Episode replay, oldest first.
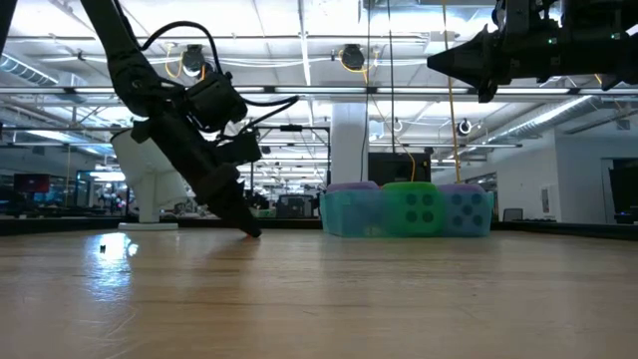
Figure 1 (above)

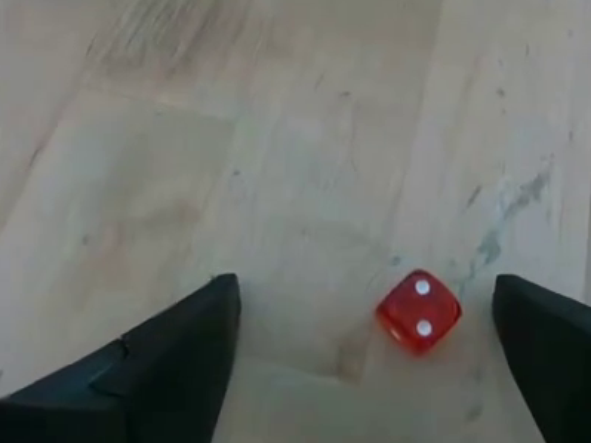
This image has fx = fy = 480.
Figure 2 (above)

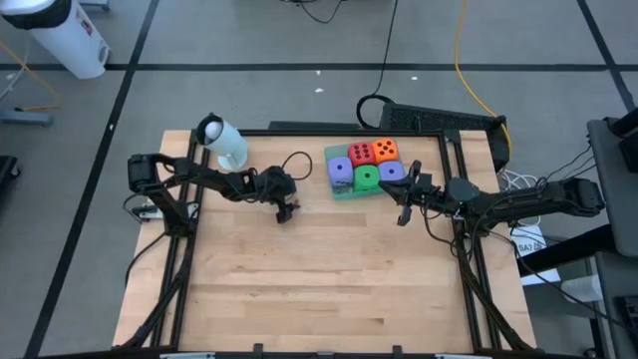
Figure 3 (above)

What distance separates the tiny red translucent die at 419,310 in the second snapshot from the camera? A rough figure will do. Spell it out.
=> Nine centimetres.
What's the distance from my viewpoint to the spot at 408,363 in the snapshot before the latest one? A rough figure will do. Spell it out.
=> Ten centimetres.
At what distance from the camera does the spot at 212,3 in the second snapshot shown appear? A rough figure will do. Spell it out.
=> Twelve centimetres.
